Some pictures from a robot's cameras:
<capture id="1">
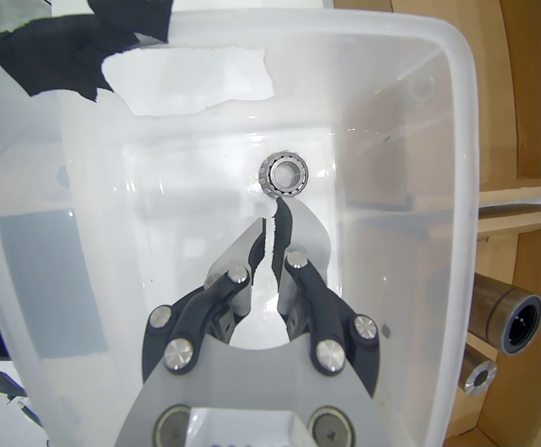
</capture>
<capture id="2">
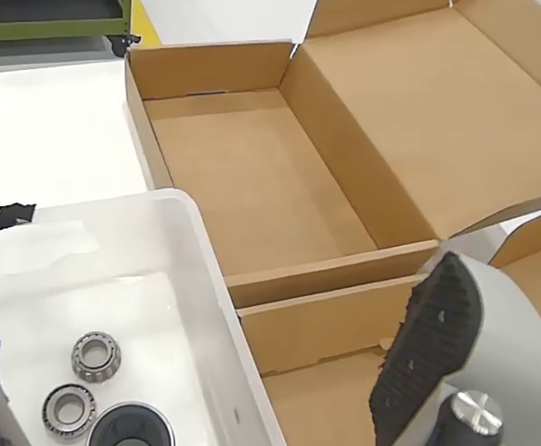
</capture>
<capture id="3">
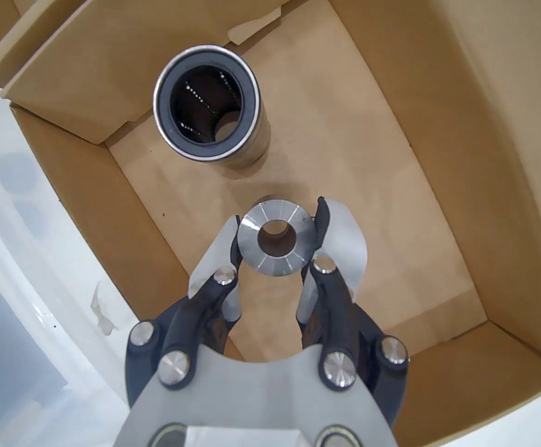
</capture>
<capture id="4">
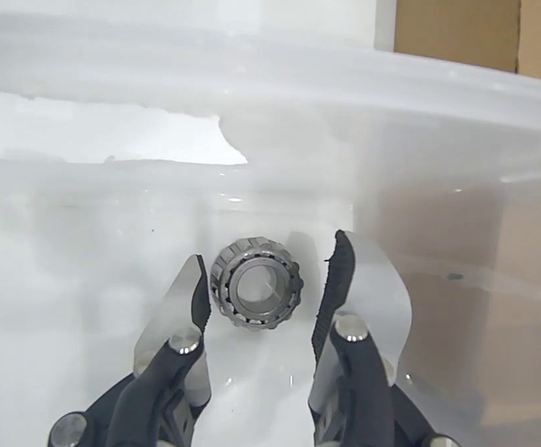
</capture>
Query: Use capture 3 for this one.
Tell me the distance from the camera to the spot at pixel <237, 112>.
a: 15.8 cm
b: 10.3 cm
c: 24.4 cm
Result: a: 15.8 cm
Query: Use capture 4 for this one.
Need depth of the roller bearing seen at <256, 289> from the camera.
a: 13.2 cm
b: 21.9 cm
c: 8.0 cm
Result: a: 13.2 cm
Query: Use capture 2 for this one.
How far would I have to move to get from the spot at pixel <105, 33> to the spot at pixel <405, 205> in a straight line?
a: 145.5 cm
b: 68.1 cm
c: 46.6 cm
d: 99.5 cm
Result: a: 145.5 cm
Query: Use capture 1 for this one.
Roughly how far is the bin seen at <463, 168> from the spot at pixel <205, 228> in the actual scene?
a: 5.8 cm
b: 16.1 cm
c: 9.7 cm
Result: b: 16.1 cm
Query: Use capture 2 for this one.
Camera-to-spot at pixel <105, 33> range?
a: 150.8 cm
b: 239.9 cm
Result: a: 150.8 cm
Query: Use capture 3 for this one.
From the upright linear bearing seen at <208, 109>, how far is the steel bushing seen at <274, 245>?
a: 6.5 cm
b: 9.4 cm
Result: b: 9.4 cm
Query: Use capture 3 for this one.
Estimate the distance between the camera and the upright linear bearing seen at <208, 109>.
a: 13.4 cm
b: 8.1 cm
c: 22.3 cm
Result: a: 13.4 cm
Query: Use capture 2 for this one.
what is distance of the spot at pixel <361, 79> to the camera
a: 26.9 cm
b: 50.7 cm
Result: b: 50.7 cm
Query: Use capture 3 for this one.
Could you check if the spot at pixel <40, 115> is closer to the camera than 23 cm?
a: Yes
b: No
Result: a: Yes
